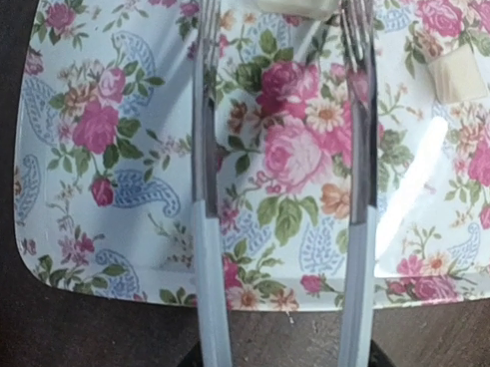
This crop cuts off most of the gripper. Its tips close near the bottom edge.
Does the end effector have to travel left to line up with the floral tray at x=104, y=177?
yes
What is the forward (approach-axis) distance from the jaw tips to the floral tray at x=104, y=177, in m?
Estimated 0.067 m.
